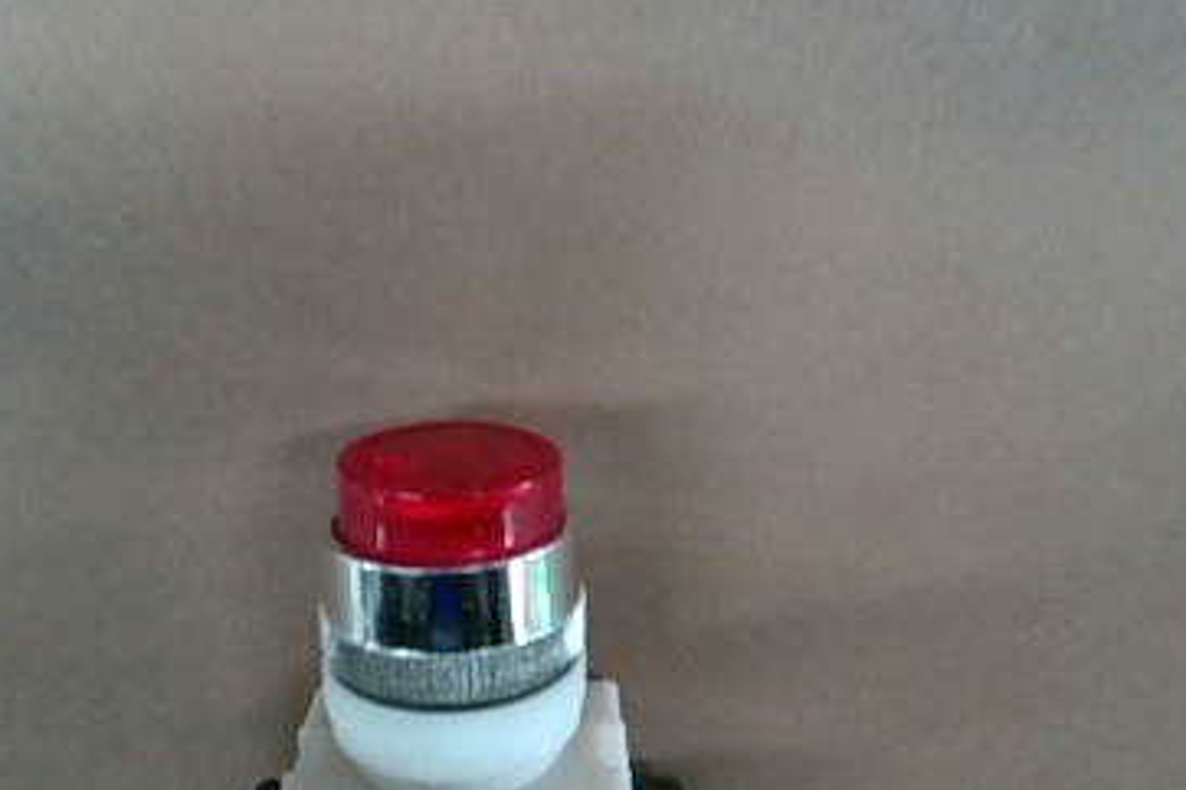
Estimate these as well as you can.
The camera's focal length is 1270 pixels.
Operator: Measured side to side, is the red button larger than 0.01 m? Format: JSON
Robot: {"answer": true}
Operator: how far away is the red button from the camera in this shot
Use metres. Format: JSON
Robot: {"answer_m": 0.124}
